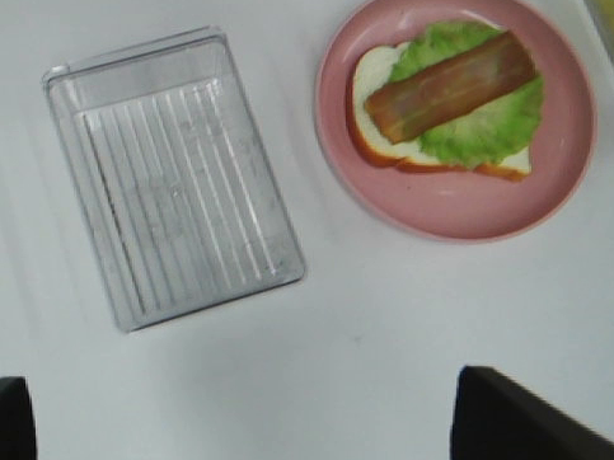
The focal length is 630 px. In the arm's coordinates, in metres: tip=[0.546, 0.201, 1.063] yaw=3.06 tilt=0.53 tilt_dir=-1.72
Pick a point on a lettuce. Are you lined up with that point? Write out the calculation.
Lettuce: pixel (487, 135)
Where the gripper would land: (209, 370)
Error right in the image ≈ 0.198 m
Error up in the image ≈ 0.174 m
Image right, in the arm's axes = (cos(yaw), sin(yaw)) = (cos(3.06), sin(3.06)) = (-0.997, 0.082)
Image up, in the arm's axes = (-sin(yaw), cos(yaw)) = (-0.082, -0.997)
Move = error right × image right + error up × image up = 0.198 × (-0.997, 0.082) + 0.174 × (-0.082, -0.997) = (-0.212, -0.157) m
New position = tip + move = (0.546, 0.201) + (-0.212, -0.157) = (0.334, 0.044) m
Length of the move = √((-0.212)² + (-0.157)²) = 0.264 m
Lined up (within 0.02 m)? 0.264 ≥ 0.02, so no
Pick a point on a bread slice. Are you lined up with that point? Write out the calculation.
Bread slice: pixel (374, 67)
Where the gripper would land: (209, 370)
Error right in the image ≈ 0.118 m
Error up in the image ≈ 0.226 m
Image right, in the arm's axes = (cos(yaw), sin(yaw)) = (cos(3.06), sin(3.06)) = (-0.997, 0.082)
Image up, in the arm's axes = (-sin(yaw), cos(yaw)) = (-0.082, -0.997)
Move = error right × image right + error up × image up = 0.118 × (-0.997, 0.082) + 0.226 × (-0.082, -0.997) = (-0.136, -0.216) m
New position = tip + move = (0.546, 0.201) + (-0.136, -0.216) = (0.410, -0.015) m
Length of the move = √((-0.136)² + (-0.216)²) = 0.255 m
Lined up (within 0.02 m)? 0.255 ≥ 0.02, so no
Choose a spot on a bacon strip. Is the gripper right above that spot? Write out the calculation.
Bacon strip: pixel (450, 88)
Where the gripper would land: (209, 370)
Error right in the image ≈ 0.169 m
Error up in the image ≈ 0.205 m
Image right, in the arm's axes = (cos(yaw), sin(yaw)) = (cos(3.06), sin(3.06)) = (-0.997, 0.082)
Image up, in the arm's axes = (-sin(yaw), cos(yaw)) = (-0.082, -0.997)
Move = error right × image right + error up × image up = 0.169 × (-0.997, 0.082) + 0.205 × (-0.082, -0.997) = (-0.185, -0.191) m
New position = tip + move = (0.546, 0.201) + (-0.185, -0.191) = (0.361, 0.010) m
Length of the move = √((-0.185)² + (-0.191)²) = 0.266 m
Lined up (within 0.02 m)? 0.266 ≥ 0.02, so no
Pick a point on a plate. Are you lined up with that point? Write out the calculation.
Plate: pixel (464, 205)
Where the gripper would land: (209, 370)
Error right in the image ≈ 0.189 m
Error up in the image ≈ 0.126 m
Image right, in the arm's axes = (cos(yaw), sin(yaw)) = (cos(3.06), sin(3.06)) = (-0.997, 0.082)
Image up, in the arm's axes = (-sin(yaw), cos(yaw)) = (-0.082, -0.997)
Move = error right × image right + error up × image up = 0.189 × (-0.997, 0.082) + 0.126 × (-0.082, -0.997) = (-0.199, -0.110) m
New position = tip + move = (0.546, 0.201) + (-0.199, -0.110) = (0.347, 0.091) m
Length of the move = √((-0.199)² + (-0.110)²) = 0.227 m
Lined up (within 0.02 m)? 0.227 ≥ 0.02, so no
